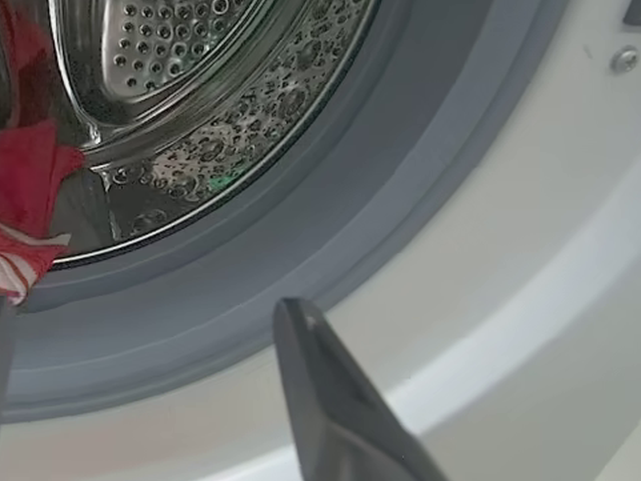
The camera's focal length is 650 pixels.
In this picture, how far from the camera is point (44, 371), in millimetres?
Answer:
220
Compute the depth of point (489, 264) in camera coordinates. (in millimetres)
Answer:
242
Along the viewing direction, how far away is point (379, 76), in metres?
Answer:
0.202
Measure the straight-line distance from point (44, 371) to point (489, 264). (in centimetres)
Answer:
16.0
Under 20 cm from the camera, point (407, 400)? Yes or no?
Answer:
no
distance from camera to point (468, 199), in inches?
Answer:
8.7
